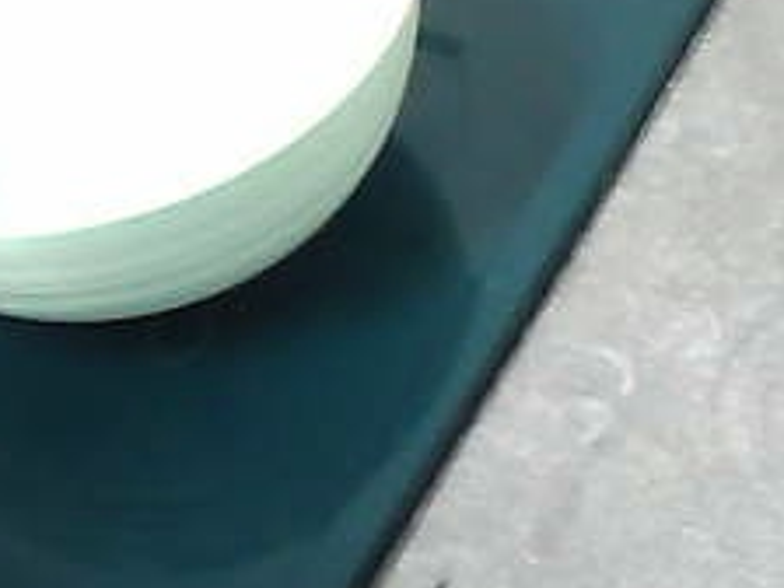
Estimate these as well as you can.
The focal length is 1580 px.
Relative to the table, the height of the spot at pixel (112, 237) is two inches.
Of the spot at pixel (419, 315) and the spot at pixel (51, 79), the spot at pixel (51, 79) is higher.
